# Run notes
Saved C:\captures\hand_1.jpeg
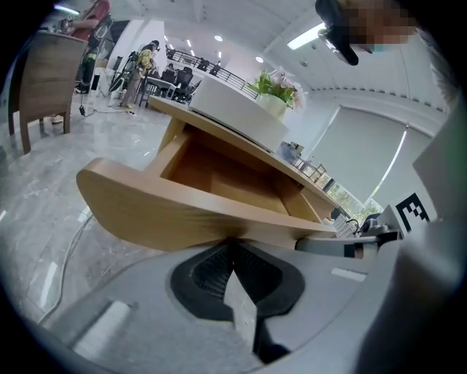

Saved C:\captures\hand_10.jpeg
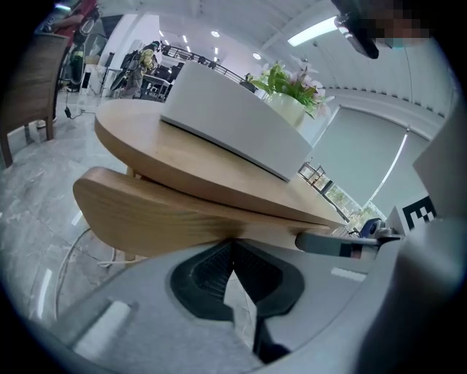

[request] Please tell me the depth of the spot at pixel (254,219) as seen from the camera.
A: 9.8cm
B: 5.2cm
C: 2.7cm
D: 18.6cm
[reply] A
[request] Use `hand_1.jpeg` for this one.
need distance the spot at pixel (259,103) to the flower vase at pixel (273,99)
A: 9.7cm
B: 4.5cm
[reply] B
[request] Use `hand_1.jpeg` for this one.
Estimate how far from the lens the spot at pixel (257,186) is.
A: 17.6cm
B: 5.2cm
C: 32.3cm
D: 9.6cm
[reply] C
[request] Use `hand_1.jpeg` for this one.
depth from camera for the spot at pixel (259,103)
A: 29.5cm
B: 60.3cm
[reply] A
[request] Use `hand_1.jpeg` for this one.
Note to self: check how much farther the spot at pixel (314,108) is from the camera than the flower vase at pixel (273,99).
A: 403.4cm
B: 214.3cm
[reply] B
